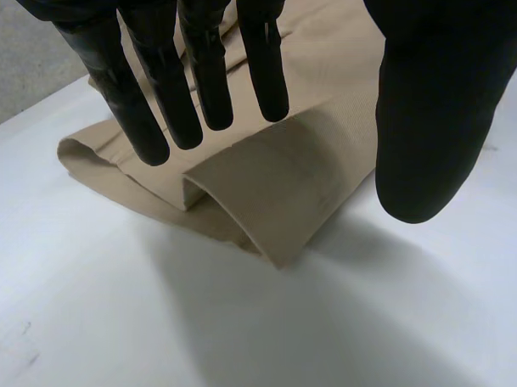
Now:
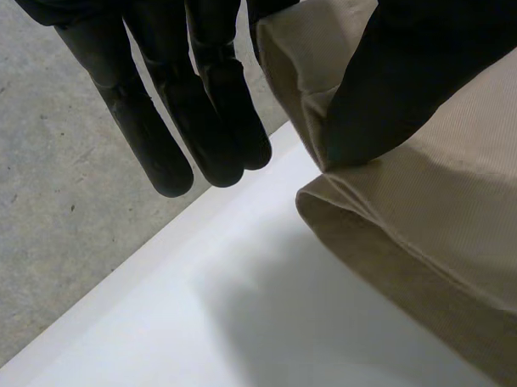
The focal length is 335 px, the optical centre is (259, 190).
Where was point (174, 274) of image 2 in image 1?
[74, 115]
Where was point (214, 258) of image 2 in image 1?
[101, 108]
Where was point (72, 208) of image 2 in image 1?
out of view
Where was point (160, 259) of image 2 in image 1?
[64, 106]
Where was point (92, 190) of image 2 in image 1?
[4, 42]
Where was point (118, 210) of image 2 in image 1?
[28, 64]
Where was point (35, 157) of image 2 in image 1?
out of view
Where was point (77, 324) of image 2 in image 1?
out of view
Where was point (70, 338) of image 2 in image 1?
out of view
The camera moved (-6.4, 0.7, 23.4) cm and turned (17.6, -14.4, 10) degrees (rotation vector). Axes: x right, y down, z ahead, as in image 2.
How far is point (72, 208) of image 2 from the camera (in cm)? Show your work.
Match in image 1: out of view, so can't triangulate
Depth ≈ 43.9 cm
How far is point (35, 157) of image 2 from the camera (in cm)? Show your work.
Match in image 1: out of view, so can't triangulate
Depth ≈ 42.1 cm
